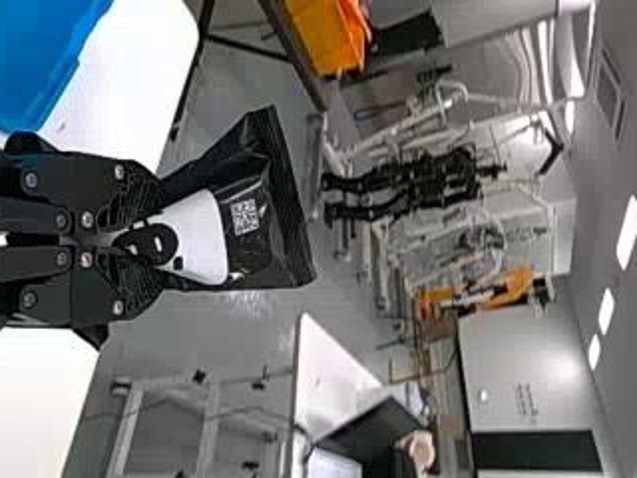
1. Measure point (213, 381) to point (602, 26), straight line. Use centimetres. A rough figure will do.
Around 514 centimetres.
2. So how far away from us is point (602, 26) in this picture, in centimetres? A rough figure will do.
Around 439 centimetres.
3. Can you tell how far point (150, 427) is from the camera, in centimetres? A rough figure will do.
Around 146 centimetres.
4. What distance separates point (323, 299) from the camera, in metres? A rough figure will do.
Around 3.15 metres.
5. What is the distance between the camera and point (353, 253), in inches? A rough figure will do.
Around 155 inches.
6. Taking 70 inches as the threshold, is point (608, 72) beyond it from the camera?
Yes.
